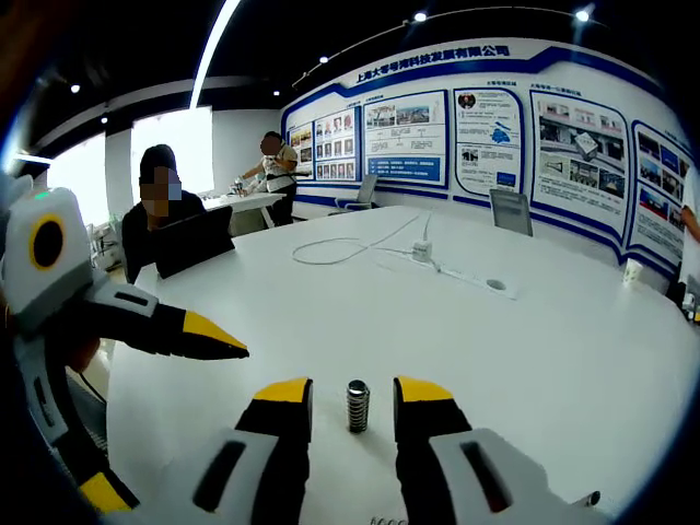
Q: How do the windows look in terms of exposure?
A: Overexposed, bright white
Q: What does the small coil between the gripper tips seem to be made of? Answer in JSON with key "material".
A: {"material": "metal"}
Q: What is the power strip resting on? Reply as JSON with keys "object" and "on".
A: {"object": "power strip", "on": "white table"}
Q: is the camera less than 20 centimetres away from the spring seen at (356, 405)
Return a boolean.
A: true
